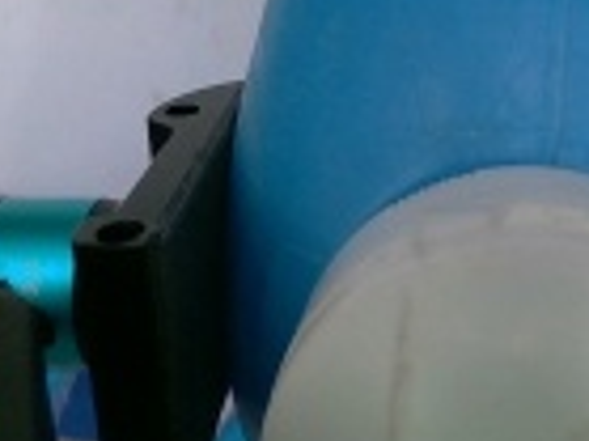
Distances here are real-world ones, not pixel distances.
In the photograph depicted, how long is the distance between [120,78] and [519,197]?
0.342m

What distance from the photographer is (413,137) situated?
80mm

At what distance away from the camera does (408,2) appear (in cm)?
8.2

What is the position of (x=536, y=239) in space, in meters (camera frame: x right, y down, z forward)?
(0.017, 0.001, 0.062)

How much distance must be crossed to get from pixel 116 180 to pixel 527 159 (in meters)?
0.343

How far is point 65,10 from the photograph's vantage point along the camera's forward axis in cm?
38.6

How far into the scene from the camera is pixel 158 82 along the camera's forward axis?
0.390 meters

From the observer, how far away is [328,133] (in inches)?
3.31

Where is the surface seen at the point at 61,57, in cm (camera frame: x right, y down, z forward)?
(-9.5, -6.9, 39.3)

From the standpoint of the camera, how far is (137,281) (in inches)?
3.12

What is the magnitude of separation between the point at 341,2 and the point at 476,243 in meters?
0.033

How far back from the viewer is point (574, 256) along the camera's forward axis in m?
0.061

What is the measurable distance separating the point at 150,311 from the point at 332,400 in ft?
0.079

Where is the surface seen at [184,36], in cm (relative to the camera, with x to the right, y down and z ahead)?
(-4.4, -7.7, 38.2)

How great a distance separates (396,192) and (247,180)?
0.018 meters

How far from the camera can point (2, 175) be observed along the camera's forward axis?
1.355 feet

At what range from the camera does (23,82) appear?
1.307 ft
